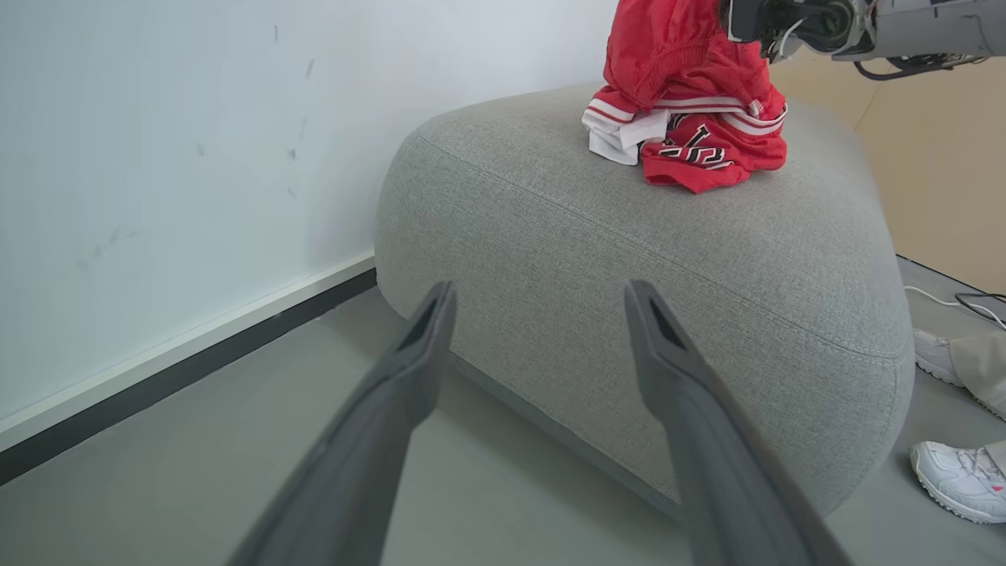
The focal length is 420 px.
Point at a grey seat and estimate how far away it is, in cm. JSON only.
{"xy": [676, 253], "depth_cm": 35.1}
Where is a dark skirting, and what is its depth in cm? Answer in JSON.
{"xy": [156, 382], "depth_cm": 44.9}
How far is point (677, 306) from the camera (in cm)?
34.4
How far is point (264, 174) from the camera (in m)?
0.46
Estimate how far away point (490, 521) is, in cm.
45.4
